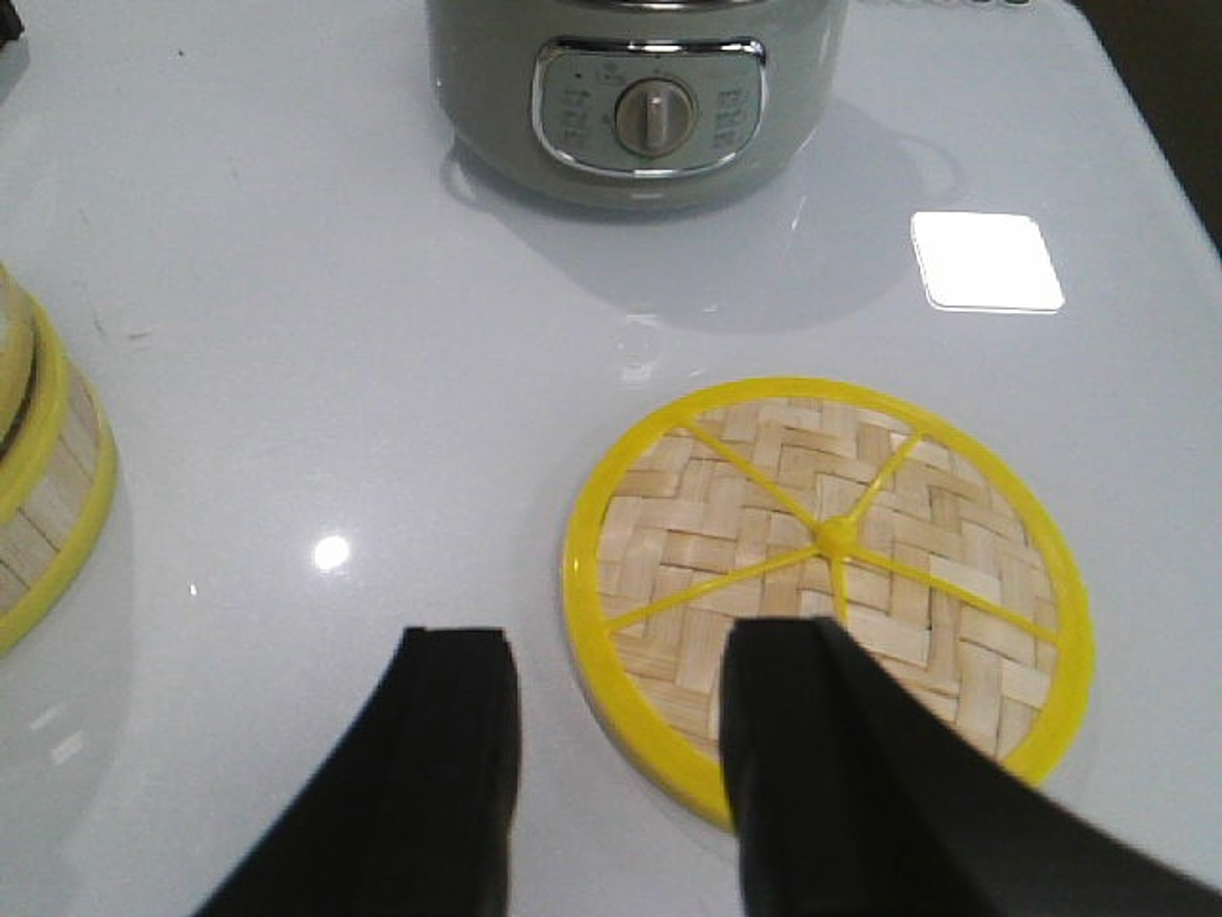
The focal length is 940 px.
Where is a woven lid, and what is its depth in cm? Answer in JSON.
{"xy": [778, 497], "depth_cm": 40.4}
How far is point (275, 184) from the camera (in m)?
0.56
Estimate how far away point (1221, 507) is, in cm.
45.3
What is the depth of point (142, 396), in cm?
46.5
